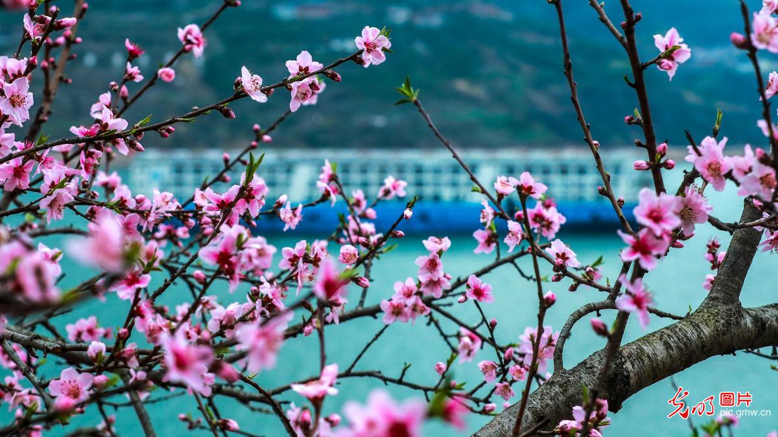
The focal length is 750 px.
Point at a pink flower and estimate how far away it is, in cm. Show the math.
Pixel: (384, 417)
Edges: (347, 418), (425, 415)
Size in pixels = √((425 - 347)² + (418 - 415)²) = 78 px
Real size ≈ 3.3 cm
Depth = focal length · real size / size in pixels = 750 · 3.3 / 78 = 31.7 cm
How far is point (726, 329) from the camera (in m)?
0.430
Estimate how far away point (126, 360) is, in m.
0.383
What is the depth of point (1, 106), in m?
0.414
